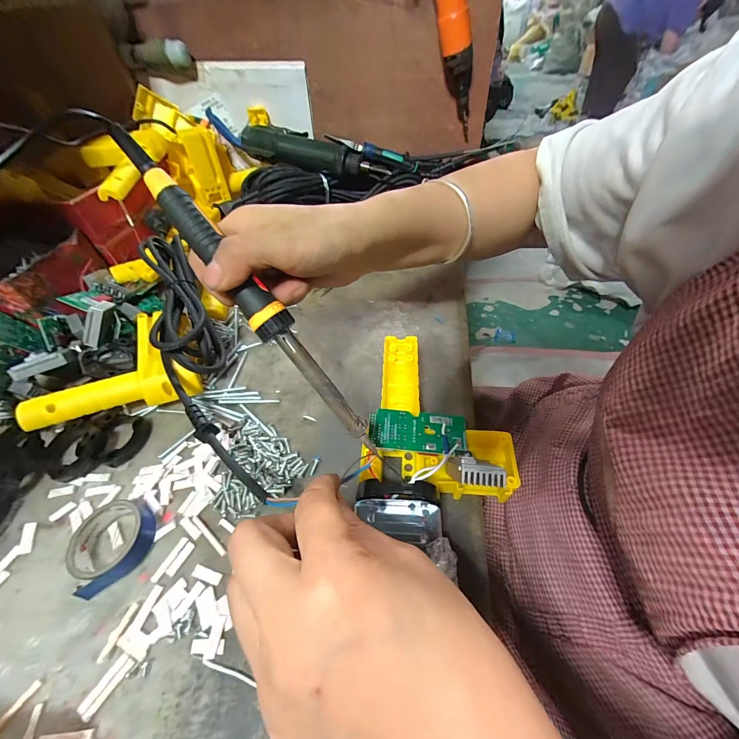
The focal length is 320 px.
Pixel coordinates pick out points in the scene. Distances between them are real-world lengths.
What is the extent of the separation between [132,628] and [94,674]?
26 mm

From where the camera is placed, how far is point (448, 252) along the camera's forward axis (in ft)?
0.924

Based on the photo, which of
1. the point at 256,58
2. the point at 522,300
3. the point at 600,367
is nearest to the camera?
the point at 256,58

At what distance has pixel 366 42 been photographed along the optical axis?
1.617ft

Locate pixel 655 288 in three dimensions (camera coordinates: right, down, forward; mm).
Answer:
(216, -61, 244)

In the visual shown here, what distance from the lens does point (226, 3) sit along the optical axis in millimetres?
452

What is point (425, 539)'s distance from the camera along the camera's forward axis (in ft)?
0.685

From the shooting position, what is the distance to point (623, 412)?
22.5cm

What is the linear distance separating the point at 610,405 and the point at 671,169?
158 millimetres

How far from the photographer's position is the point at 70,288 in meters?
0.427

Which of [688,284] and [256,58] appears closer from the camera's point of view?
[688,284]

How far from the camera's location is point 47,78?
49.8 centimetres

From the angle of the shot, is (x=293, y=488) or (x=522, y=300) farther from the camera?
(x=522, y=300)

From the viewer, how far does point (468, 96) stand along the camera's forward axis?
1.623ft

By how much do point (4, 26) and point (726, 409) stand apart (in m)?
0.891

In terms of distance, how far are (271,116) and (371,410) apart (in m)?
0.551

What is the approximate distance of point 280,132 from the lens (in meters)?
0.517

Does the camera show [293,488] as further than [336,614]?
Yes

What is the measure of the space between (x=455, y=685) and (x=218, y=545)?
7.95 inches

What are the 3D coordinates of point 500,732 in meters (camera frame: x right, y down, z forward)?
(0.040, 0.111, 0.099)

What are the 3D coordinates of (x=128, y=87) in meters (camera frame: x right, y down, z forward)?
(-0.393, -0.460, 0.527)

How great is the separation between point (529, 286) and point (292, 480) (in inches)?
71.33

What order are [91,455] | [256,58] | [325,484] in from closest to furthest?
1. [325,484]
2. [91,455]
3. [256,58]
